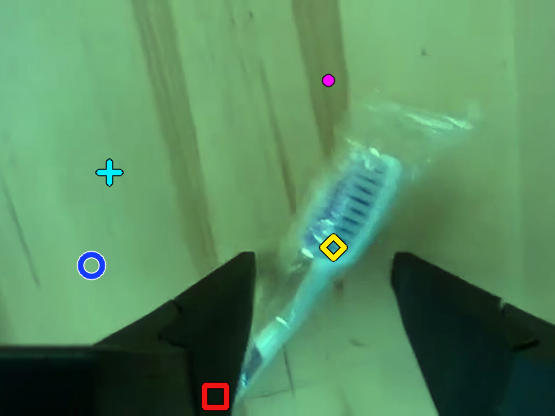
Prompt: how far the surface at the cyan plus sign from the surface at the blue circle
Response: about 2.2 centimetres

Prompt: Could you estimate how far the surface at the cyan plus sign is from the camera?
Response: about 8.4 centimetres

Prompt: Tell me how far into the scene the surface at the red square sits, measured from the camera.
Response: about 6.5 centimetres

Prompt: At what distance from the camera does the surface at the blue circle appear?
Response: about 8.9 centimetres

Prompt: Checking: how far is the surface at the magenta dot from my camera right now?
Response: about 7.3 centimetres

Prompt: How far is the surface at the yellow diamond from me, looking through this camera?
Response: about 8.4 centimetres

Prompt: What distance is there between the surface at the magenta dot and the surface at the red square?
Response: about 6.2 centimetres

